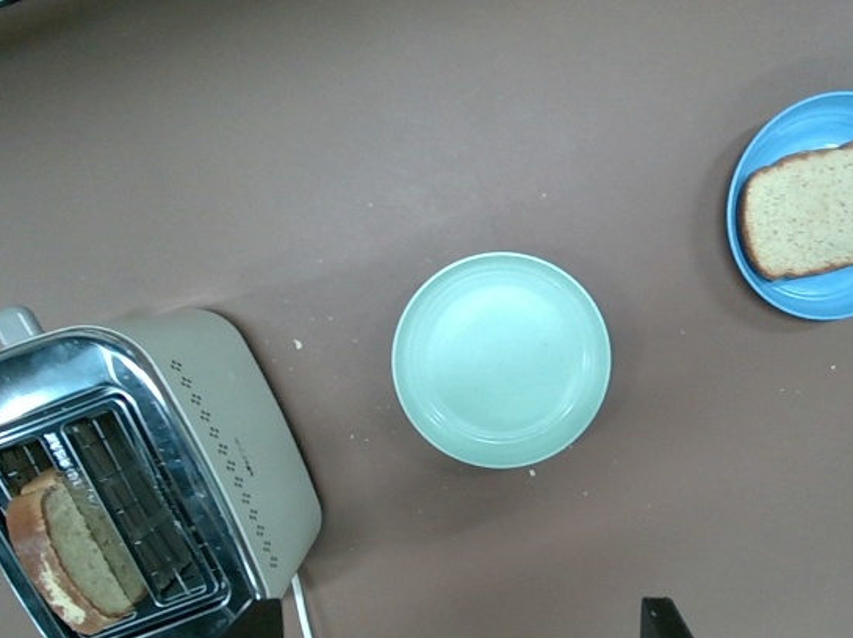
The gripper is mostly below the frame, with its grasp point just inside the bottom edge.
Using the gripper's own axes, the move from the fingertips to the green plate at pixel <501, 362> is 0.008 m right, 0.046 m up and 0.407 m forward.
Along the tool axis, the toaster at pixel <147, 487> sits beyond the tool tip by 0.264 m.
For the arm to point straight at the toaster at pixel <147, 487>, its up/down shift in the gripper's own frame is 0.036 m down.
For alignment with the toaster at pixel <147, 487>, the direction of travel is left.
